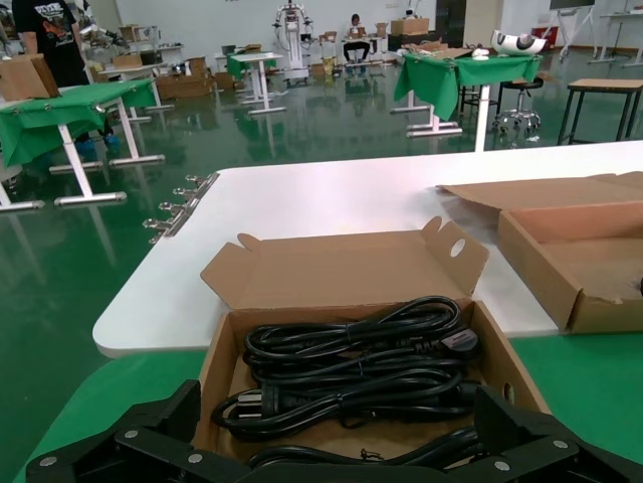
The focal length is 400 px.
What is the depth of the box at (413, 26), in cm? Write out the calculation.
Real size ≈ 48.1 cm
Edge pixels: (391, 26), (429, 26)
Size in pixels = 429 - 391 = 38 px
Depth = focal length * real size / size in pixels = 400 * 48.1 / 38 = 506.3 cm
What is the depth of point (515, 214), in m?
0.509
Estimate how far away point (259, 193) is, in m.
0.795
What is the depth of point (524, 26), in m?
5.518
